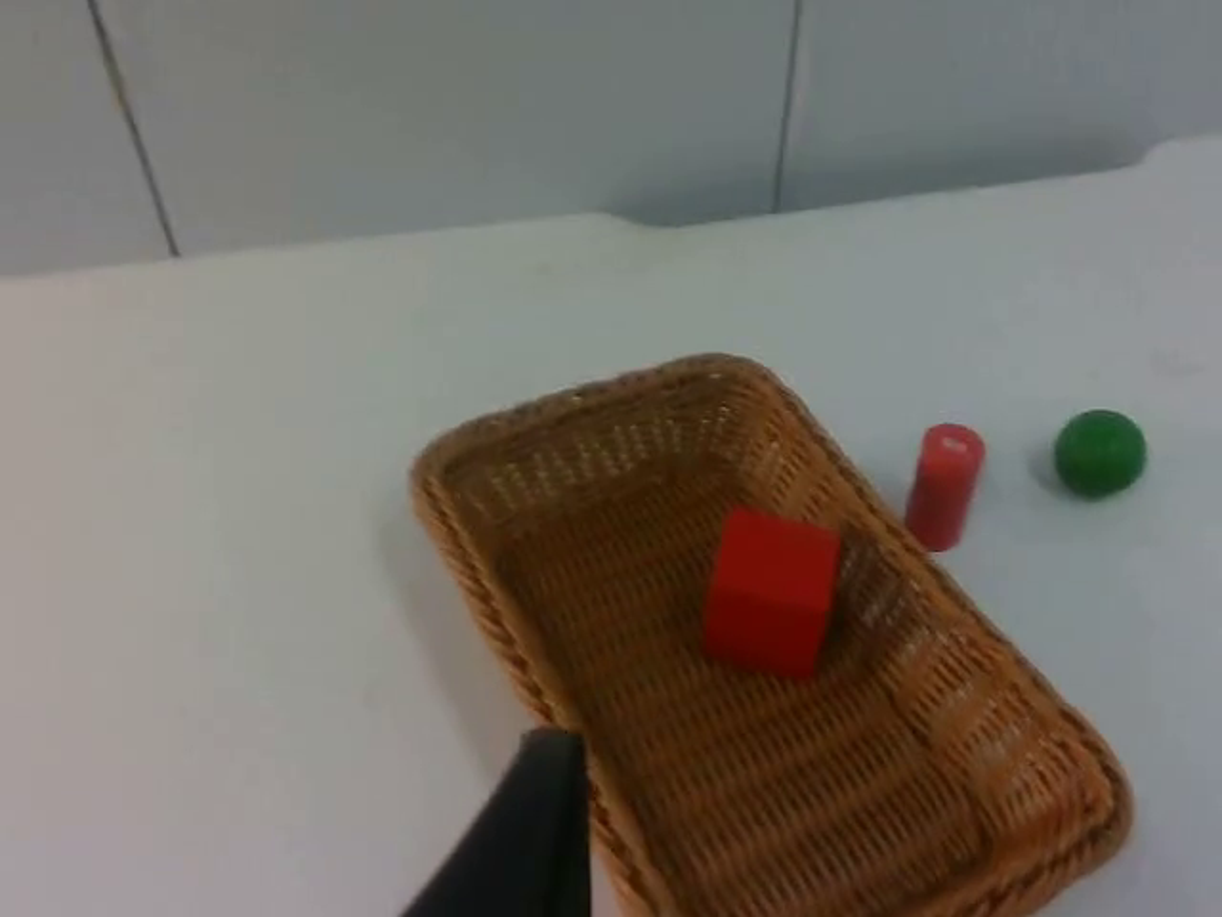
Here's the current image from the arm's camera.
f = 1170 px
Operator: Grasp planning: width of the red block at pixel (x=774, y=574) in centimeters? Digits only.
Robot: 4.9
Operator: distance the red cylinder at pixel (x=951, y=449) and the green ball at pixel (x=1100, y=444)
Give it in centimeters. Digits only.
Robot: 9.7
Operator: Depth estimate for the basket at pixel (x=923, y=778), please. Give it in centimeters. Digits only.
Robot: 48.4
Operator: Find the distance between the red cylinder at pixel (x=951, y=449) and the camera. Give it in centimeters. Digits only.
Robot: 55.5
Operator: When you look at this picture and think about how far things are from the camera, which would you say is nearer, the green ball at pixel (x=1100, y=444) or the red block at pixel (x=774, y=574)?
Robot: red block
